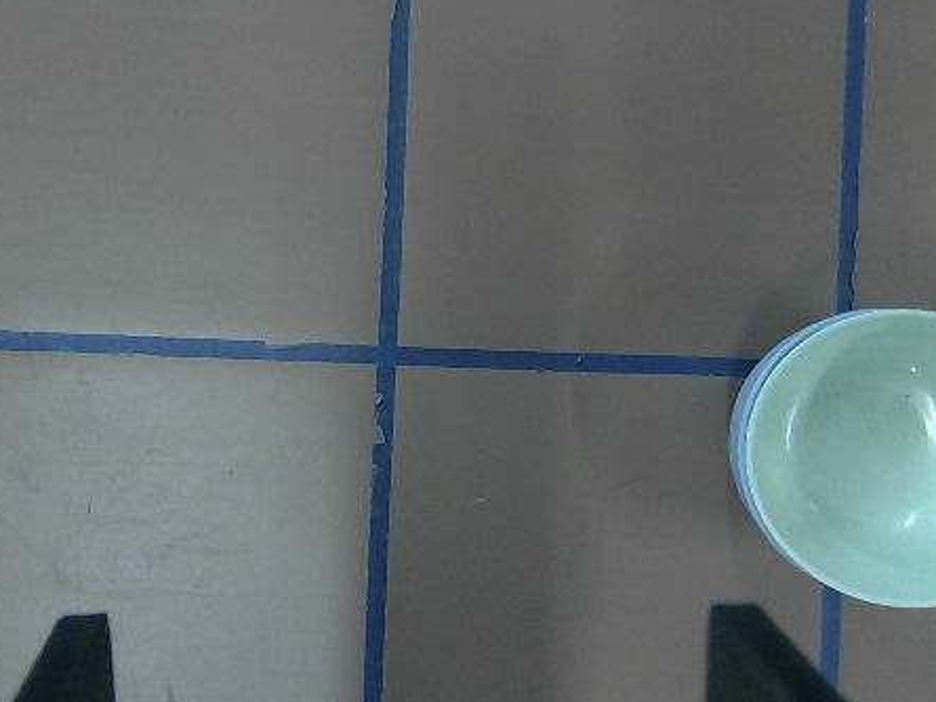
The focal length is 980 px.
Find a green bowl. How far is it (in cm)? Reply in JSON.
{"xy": [865, 415], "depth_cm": 50.3}
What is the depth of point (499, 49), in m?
0.517
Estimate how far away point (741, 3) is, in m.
0.518
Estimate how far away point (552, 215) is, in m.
0.516
